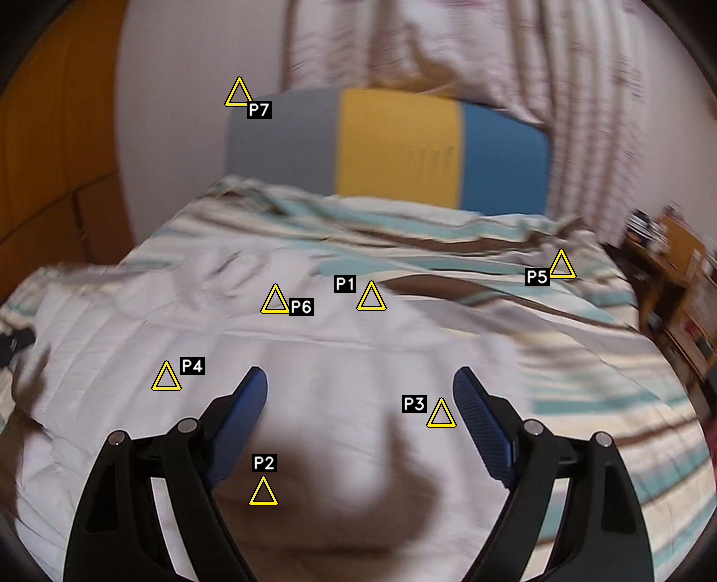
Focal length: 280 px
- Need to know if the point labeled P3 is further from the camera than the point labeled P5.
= no
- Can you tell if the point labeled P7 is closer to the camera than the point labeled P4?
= no
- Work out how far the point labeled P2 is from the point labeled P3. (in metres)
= 0.130
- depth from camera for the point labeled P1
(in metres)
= 0.284
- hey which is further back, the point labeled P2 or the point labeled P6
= point labeled P6
